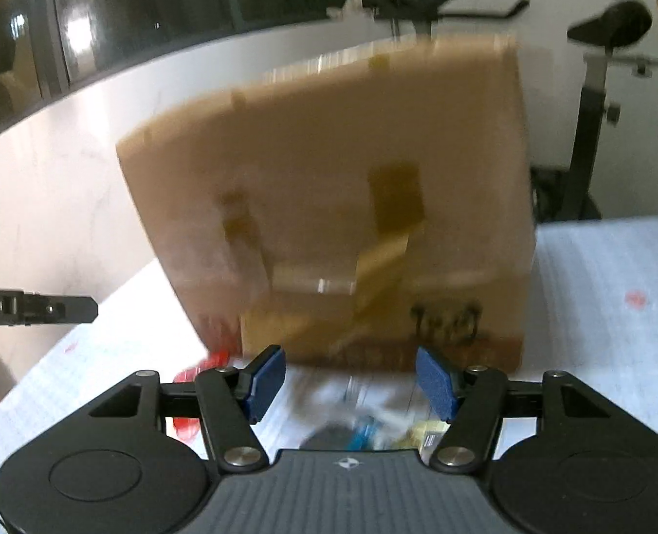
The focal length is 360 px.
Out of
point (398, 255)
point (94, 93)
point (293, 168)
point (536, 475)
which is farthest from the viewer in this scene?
point (94, 93)

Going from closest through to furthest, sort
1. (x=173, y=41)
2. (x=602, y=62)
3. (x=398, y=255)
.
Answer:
(x=398, y=255), (x=602, y=62), (x=173, y=41)

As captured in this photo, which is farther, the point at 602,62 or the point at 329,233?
the point at 602,62

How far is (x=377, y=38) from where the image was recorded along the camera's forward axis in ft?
4.353

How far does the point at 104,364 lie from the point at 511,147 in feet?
1.527

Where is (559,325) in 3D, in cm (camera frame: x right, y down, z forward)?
(18.7, 4.9, 25.0)

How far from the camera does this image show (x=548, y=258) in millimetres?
334

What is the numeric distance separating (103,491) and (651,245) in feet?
1.555

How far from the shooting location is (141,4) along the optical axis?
966 mm

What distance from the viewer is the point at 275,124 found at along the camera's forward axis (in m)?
0.192

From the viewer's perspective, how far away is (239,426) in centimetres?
6.7

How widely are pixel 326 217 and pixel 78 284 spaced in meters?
1.162

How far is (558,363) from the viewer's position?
0.719 feet

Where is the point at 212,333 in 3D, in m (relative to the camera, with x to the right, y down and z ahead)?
(-0.110, 0.063, 0.325)

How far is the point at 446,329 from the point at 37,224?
48.28 inches

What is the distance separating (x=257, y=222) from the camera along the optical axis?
0.234 metres

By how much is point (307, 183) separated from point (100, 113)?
109.5 centimetres

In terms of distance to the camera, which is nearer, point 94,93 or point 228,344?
point 228,344

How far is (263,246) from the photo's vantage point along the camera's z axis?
24.3 centimetres

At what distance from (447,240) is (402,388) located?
0.120m

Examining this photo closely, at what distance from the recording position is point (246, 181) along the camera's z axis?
0.220 meters

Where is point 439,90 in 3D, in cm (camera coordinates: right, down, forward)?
(5.2, -8.5, 15.3)

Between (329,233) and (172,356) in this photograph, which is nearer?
(329,233)
